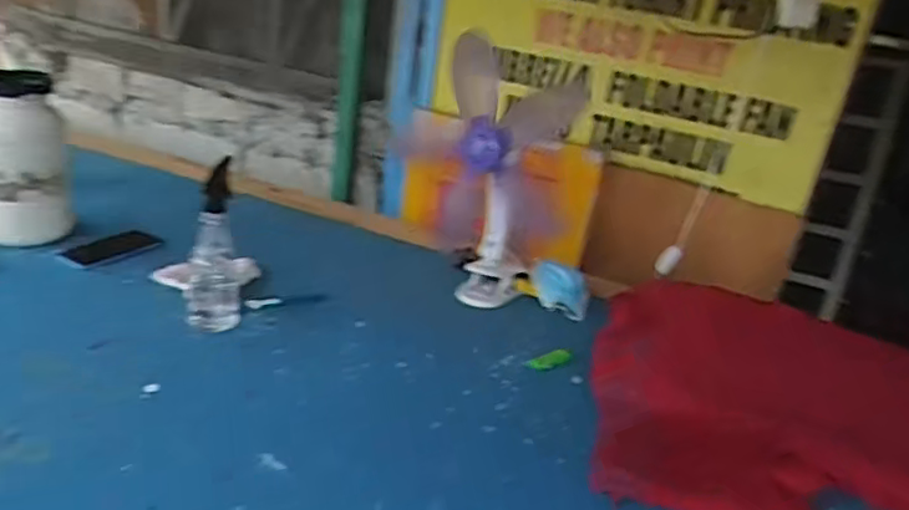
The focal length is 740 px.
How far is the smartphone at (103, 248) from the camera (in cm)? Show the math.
Edge pixels: (67, 262), (154, 235)
Physical size across the line of sight ≈ 15.9 cm
Apparent size = √((154 − 67)² + (262 − 235)²) = 91 px
Distance = focal length × physical size / apparent size = 740 × 15.9 / 91 = 129.3 cm
